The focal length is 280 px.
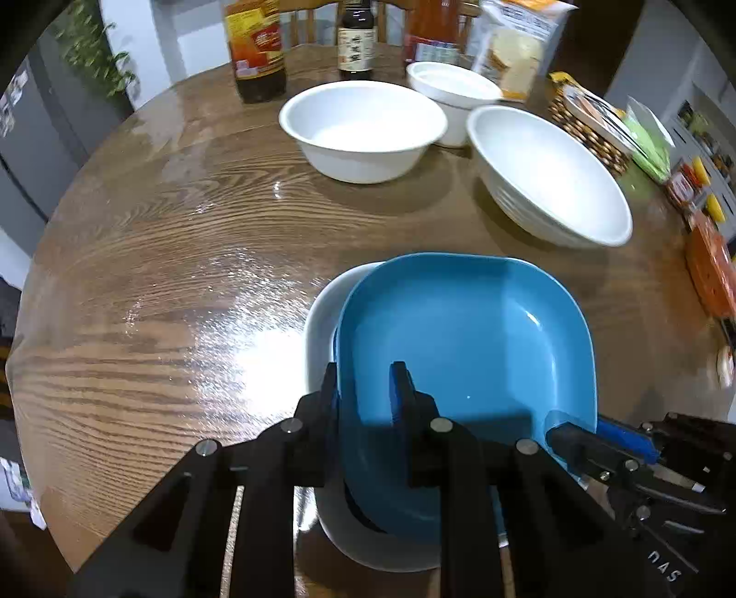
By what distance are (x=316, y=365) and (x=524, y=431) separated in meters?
0.110

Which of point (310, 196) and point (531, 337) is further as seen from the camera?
point (310, 196)

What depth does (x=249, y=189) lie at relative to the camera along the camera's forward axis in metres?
0.191

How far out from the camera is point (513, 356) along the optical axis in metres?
0.133

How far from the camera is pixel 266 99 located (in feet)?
0.835

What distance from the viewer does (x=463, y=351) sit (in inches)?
5.27

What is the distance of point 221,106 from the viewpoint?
0.258 metres

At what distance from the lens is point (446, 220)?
0.186m

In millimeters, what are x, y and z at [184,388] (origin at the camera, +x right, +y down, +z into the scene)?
(-105, 50, 129)

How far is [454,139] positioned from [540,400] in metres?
0.215

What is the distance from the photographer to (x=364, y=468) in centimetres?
10.4

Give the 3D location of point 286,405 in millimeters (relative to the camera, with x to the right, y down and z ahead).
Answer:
(-42, 52, 131)

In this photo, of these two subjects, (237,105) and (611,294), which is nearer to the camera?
(611,294)

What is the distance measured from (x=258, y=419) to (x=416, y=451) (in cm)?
9.1

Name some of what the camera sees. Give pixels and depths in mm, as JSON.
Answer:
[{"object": "white plate", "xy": [322, 322], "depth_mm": 125}]

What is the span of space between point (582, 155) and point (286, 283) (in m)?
0.262

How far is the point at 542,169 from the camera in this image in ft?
0.642

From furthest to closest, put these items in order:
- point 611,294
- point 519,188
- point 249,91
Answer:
point 249,91 → point 611,294 → point 519,188
